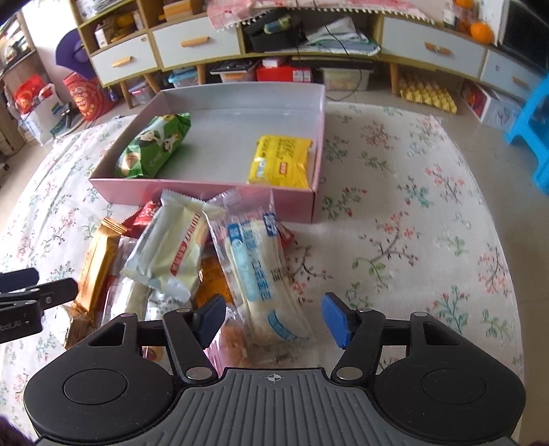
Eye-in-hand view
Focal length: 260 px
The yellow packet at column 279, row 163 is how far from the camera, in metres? around 0.238 m
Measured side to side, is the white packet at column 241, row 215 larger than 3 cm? yes
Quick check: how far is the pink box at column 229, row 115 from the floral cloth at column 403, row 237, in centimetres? around 27.4 cm
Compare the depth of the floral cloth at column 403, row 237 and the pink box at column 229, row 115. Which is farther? the pink box
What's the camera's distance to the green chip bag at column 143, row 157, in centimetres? around 24.2 cm
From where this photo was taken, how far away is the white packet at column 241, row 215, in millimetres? around 171 mm
